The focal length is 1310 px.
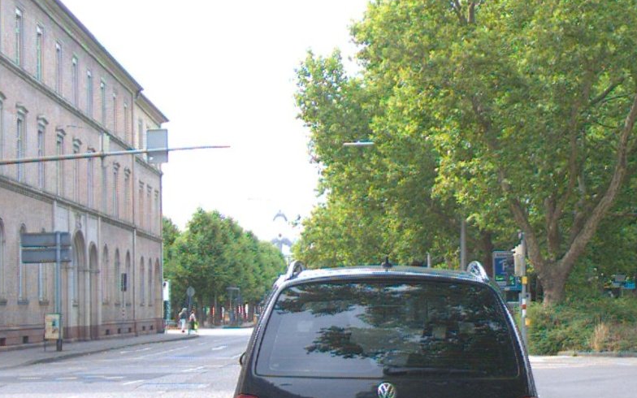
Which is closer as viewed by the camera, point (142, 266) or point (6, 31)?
point (6, 31)

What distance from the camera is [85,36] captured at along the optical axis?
60.9 m

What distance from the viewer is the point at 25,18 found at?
51765 millimetres

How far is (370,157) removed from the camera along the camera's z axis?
60.7 m

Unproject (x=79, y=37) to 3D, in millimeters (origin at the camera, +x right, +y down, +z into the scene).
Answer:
(-10819, -6943, 60778)

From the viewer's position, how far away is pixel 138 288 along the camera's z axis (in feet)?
256

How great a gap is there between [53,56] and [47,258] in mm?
10632

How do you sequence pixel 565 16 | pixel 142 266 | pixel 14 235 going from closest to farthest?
1. pixel 565 16
2. pixel 14 235
3. pixel 142 266

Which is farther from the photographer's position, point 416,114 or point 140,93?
point 140,93

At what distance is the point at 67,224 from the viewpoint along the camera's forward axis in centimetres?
5799

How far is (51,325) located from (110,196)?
19982 millimetres

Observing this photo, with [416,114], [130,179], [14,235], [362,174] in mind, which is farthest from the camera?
[130,179]

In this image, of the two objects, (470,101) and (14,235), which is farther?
(14,235)

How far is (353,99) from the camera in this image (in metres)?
58.8

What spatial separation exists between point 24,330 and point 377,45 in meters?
19.8

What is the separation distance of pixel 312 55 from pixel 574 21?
28.0m

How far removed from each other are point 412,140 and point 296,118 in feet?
25.0

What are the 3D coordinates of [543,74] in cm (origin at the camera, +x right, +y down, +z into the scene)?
(589, -310, 3440)

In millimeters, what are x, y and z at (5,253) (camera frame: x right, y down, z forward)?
(-11249, 1859, 47799)

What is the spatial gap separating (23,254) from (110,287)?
646 inches

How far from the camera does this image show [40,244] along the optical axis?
49.1m

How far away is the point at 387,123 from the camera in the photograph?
54.2m

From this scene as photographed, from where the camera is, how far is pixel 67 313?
57838 millimetres
